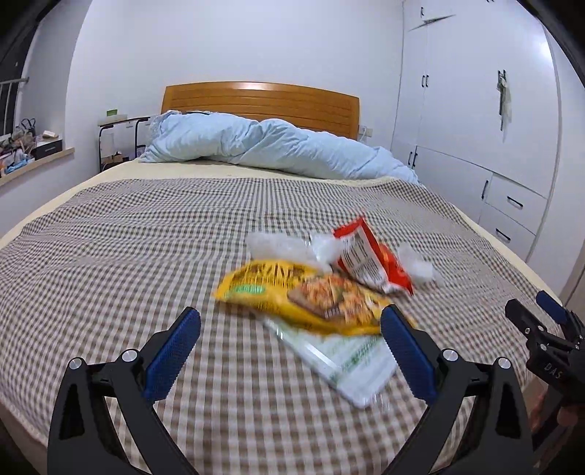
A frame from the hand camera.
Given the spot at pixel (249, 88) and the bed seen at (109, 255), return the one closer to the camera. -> the bed seen at (109, 255)
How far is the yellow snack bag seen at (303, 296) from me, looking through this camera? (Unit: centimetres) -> about 22.1 centimetres
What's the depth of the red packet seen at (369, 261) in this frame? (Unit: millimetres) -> about 300 millimetres
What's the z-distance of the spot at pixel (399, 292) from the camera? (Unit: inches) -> about 11.7 inches
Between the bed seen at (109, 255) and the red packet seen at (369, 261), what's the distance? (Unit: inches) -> about 15.7 inches
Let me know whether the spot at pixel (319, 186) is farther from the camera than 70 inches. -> no
